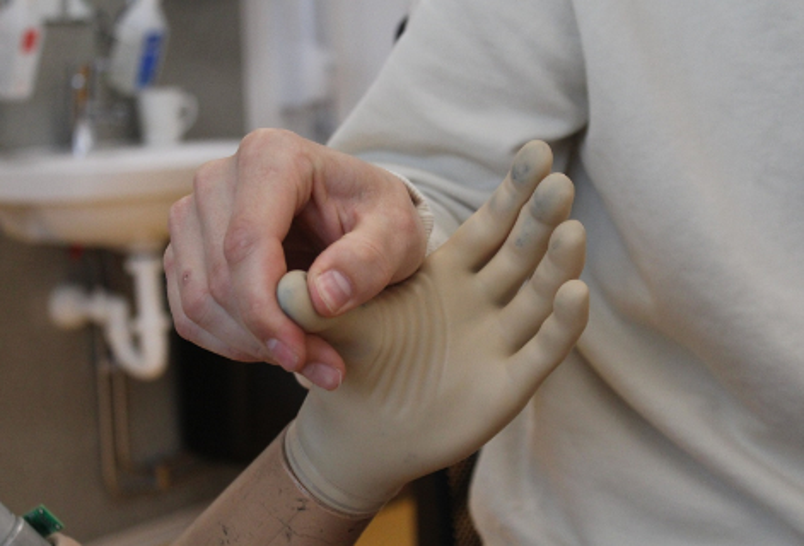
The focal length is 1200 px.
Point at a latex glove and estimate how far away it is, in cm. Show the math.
Position in the image: (446, 343)
Edge pixels: (313, 490), (572, 186)
Size in the image = √((572 - 313)² + (490 - 186)²) = 399 px
True size ≈ 21.2 cm
Distance from the camera = focal length × true size / size in the image = 1200 × 21.2 / 399 = 63.8 cm
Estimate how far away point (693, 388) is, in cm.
70.2
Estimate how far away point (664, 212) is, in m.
0.68
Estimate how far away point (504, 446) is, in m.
0.80
